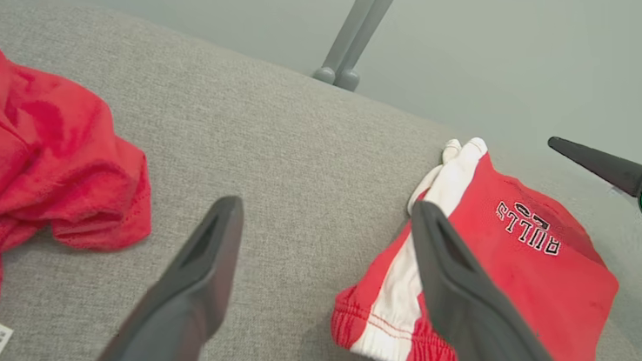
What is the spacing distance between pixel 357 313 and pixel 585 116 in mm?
982

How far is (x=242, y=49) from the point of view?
672 mm

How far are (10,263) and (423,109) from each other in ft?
2.56

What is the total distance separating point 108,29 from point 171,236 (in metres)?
0.20

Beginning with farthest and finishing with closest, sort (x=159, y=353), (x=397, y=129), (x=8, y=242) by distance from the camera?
(x=397, y=129), (x=8, y=242), (x=159, y=353)

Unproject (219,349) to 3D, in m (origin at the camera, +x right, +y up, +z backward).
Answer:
(-0.045, -0.075, -0.185)

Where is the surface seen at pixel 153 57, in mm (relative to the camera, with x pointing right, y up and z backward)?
(-123, 91, -311)

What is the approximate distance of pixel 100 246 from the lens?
0.594ft

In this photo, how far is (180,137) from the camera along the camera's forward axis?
0.850ft

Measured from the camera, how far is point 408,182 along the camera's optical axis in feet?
1.13

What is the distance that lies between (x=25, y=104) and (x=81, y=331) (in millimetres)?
101

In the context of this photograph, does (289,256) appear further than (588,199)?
No

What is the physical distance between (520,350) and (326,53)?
2.263 feet

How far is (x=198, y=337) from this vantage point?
76 millimetres

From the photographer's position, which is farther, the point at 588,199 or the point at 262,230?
the point at 588,199

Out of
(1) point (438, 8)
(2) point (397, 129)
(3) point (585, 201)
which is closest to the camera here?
(2) point (397, 129)

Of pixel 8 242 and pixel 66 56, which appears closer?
pixel 8 242

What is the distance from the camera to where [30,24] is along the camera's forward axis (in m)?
0.28

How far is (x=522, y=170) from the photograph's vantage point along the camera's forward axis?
494 millimetres

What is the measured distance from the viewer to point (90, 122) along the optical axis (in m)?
0.19

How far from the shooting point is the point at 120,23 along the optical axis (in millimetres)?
332

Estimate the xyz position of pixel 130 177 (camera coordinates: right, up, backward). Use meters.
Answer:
(-0.082, 0.001, -0.179)

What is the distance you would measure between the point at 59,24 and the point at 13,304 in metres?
0.22
